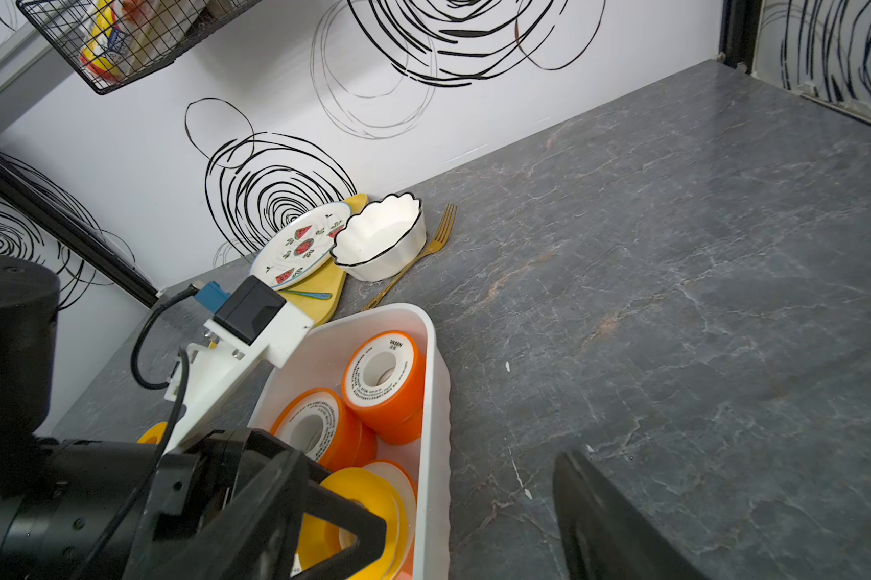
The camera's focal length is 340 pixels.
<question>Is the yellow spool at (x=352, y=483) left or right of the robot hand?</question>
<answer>From the hand's current position, the yellow spool at (x=352, y=483) is to the left.</answer>
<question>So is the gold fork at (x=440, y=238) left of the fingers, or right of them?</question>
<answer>With the gripper as reference, the gold fork at (x=440, y=238) sits to the right.</answer>
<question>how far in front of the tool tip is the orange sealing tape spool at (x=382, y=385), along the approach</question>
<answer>The gripper's remaining advance to be level with the orange sealing tape spool at (x=382, y=385) is 136 mm.</answer>
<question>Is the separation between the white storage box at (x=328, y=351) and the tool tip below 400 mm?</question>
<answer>yes</answer>
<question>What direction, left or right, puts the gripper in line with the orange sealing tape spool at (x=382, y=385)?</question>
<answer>The side of the gripper that the orange sealing tape spool at (x=382, y=385) is on is the left.</answer>
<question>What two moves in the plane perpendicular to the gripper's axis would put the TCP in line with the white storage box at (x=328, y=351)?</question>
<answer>To line the gripper up with the white storage box at (x=328, y=351) in its own frame, it should move 99 mm to the left and 123 mm down.</answer>
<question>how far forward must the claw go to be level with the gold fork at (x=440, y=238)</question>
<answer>Only counting the approach direction, the gold fork at (x=440, y=238) is forward of the fingertip plane by 362 mm.</answer>
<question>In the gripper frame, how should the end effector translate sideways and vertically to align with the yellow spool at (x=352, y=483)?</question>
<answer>The alignment correction needed for the yellow spool at (x=352, y=483) in the gripper's frame is 49 mm to the left and 117 mm down.</answer>
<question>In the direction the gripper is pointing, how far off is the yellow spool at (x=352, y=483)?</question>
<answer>Ignoring sideways offset, the yellow spool at (x=352, y=483) is ahead of the fingertips along the gripper's pointing direction by 74 mm.</answer>
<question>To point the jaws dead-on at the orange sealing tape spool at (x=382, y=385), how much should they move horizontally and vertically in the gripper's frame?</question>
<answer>To line the gripper up with the orange sealing tape spool at (x=382, y=385) in its own frame, it should move 37 mm to the left and 101 mm down.</answer>
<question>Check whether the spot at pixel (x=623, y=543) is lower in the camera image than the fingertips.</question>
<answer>Yes.</answer>
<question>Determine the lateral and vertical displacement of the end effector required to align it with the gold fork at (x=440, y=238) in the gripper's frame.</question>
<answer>The in-plane displacement from the gripper axis to the gold fork at (x=440, y=238) amounts to 12 mm to the right and 77 mm down.</answer>
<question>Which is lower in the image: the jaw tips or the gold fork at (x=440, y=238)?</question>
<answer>The jaw tips are lower in the image.</answer>
